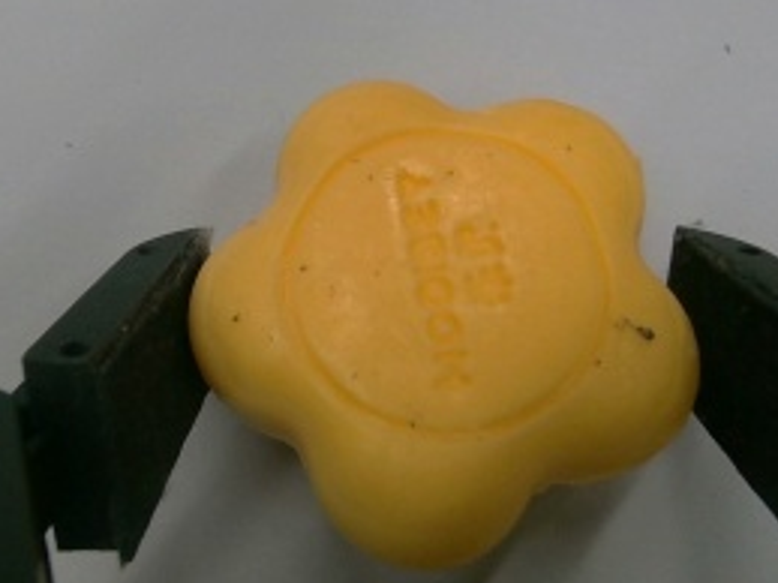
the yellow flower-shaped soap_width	2 in
